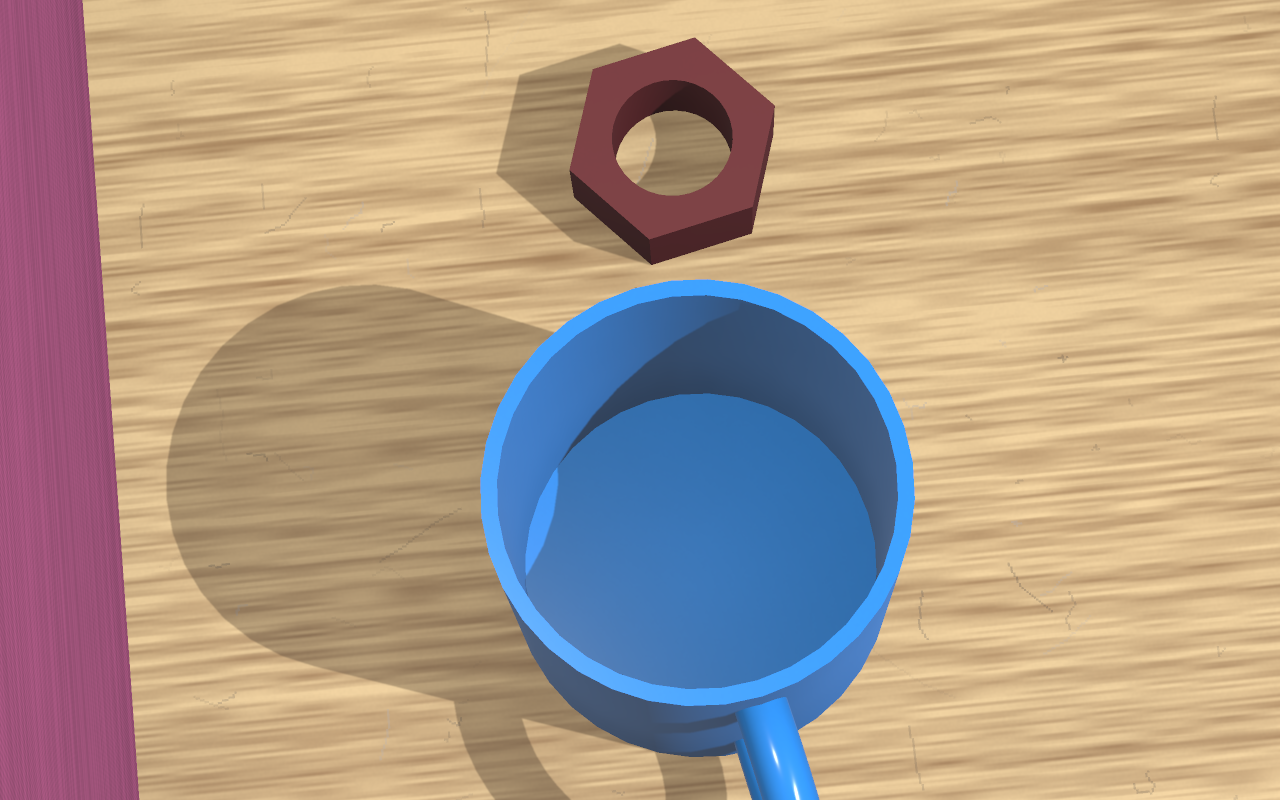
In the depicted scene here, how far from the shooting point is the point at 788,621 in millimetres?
630

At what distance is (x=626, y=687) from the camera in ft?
1.795

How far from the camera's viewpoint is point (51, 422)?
581mm

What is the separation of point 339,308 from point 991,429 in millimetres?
139

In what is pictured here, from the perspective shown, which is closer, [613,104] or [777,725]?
[777,725]

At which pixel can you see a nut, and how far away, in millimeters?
[649, 94], 645 millimeters

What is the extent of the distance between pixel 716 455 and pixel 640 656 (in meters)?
0.045

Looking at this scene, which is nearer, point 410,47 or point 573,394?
point 573,394

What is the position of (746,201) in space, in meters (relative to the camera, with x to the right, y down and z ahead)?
(0.022, -0.041, 0.633)

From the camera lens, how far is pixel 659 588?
63.2 centimetres

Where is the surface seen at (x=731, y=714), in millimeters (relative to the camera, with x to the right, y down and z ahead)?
(17, 57, 562)

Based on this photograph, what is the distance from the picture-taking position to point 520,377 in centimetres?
56.0

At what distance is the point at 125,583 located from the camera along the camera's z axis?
0.640m

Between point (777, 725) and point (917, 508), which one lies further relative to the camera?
point (917, 508)

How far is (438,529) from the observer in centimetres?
64.0

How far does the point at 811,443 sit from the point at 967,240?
0.056 metres

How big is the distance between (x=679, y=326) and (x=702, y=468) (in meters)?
0.060

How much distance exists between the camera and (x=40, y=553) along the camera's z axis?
55.8cm
